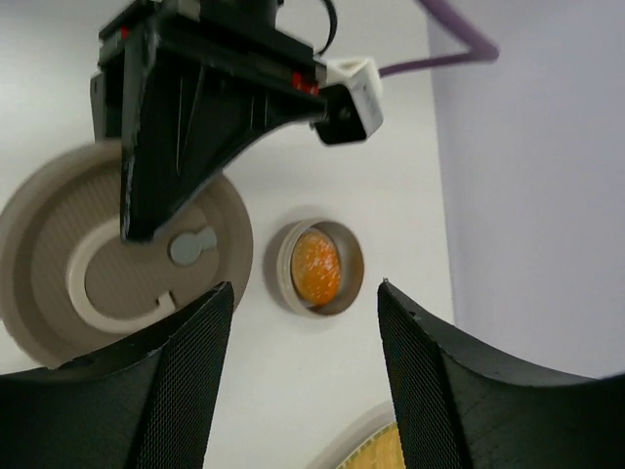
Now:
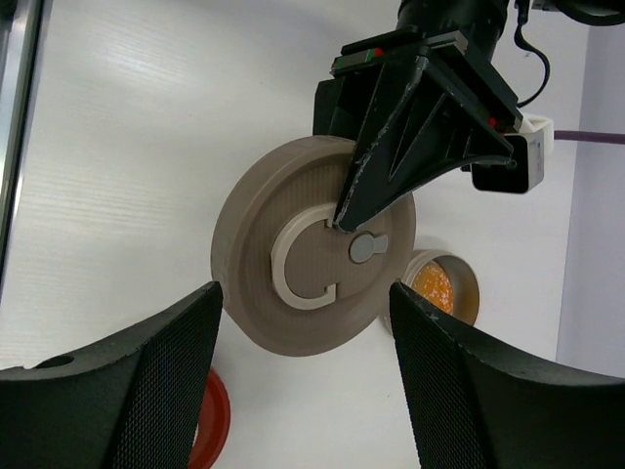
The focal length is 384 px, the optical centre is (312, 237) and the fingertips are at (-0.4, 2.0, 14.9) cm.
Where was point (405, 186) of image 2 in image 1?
[205, 173]
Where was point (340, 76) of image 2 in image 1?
[103, 69]
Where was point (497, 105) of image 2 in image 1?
[289, 60]
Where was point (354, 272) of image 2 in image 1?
[185, 275]
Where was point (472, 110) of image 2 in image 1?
[251, 75]
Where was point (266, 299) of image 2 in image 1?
[79, 331]
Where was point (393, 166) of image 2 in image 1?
[178, 158]
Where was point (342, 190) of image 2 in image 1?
[120, 200]
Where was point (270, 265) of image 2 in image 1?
[69, 297]
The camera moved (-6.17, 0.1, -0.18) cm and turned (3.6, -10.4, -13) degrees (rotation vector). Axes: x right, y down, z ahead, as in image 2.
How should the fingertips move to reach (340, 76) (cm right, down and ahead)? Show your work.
Same point in image 1: (103, 69)
Lens distortion: small
Without the rotation = (103, 69) rotated by (-3.6, 10.4, 13) degrees = (225, 76)
Disparity in x = 225 − 340 = -115 px
Pixels from centre = 225 − 312 = -87 px
Depth = (focal length × move right − pixels from centre × move ahead) / disparity = (384 × (-6.17) − (-87) × (-0.18)) / (-115) = (-2369.28 − 15.66) / (-115) = -2384.94 / (-115) = 20.7 cm
Right of the camera = (x − centre x) × depth / focal length = (340 − 312) × 20.7 / 384 = 1.5 cm
Down from the camera = (y − centre y) × depth / focal length = (76 − 237) × 20.7 / 384 = -8.7 cm
Offset = (right, down, depth) − fingertips = (1.5, -8.7, 20.7) − (-0.4, 2.0, 14.9) = (1.9, -10.7, 5.8) cm
Would closing now pinch that exact spot? no
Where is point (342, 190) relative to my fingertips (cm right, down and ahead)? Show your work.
Same point in image 1: (120, 200)
Lens distortion: small
Without the rotation = (120, 200) rotated by (-3.6, 10.4, 13) degrees = (210, 194)
Disparity in x = 210 − 342 = -132 px
Pixels from centre = 210 − 312 = -102 px
Depth = (focal length × move right − pixels from centre × move ahead) / disparity = (384 × (-6.17) − (-102) × (-0.18)) / (-132) = (-2369.28 − 18.36) / (-132) = -2387.64 / (-132) = 18.1 cm
Right of the camera = (x − centre x) × depth / focal length = (342 − 312) × 18.1 / 384 = 1.4 cm
Down from the camera = (y − centre y) × depth / focal length = (190 − 237) × 18.1 / 384 = -2.2 cm
Offset = (right, down, depth) − fingertips = (1.4, -2.2, 18.1) − (-0.4, 2.0, 14.9) = (1.8, -4.2, 3.2) cm
Would closing now pinch that exact spot? no
